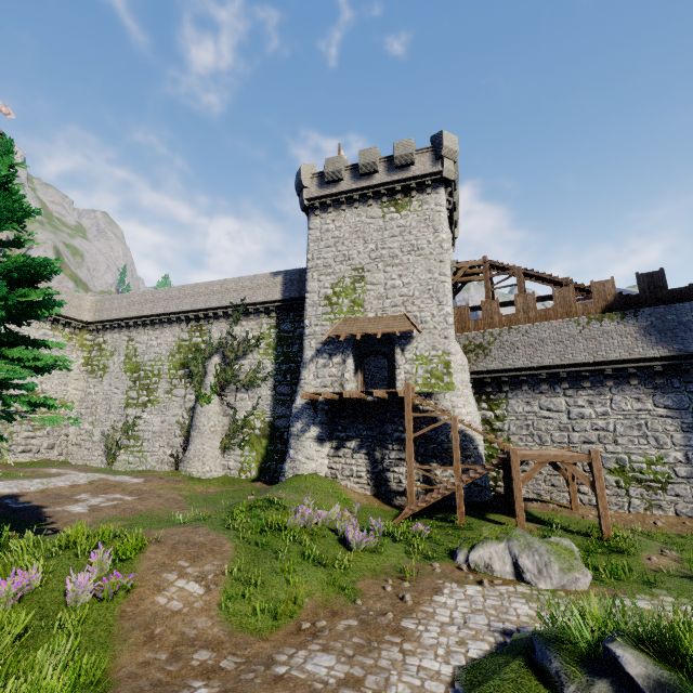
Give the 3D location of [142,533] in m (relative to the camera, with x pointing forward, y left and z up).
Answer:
(11.00, 6.48, -5.93)

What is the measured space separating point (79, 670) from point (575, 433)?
21.2 metres

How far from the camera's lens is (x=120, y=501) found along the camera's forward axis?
18797mm

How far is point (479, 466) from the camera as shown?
16.9 meters

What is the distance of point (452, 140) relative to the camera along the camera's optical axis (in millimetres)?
22953

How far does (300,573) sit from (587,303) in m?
20.1

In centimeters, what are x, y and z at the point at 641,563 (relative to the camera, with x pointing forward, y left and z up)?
(1131, -963, -709)

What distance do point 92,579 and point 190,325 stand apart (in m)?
25.6

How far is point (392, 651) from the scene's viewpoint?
6879 mm

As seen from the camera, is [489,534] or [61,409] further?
[61,409]

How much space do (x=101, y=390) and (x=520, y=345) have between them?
35.4 m

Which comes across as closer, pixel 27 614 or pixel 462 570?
pixel 27 614

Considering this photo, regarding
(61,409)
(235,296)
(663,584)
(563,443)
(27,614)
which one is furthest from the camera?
(61,409)

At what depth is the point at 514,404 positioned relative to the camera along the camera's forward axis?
20547 millimetres

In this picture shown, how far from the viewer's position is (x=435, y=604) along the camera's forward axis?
8.76 meters

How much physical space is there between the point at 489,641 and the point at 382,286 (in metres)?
18.4

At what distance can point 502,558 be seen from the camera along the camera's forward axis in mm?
10742

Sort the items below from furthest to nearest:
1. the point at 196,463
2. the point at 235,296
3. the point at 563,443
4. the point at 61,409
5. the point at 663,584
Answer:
the point at 61,409
the point at 235,296
the point at 196,463
the point at 563,443
the point at 663,584

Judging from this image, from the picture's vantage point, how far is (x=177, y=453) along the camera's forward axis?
28172 mm

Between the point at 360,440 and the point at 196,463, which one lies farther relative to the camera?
the point at 196,463

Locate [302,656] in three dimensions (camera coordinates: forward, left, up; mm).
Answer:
(6477, 820, -5799)

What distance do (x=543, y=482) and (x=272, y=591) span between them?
16.5m

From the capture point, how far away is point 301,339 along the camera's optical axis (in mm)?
27031
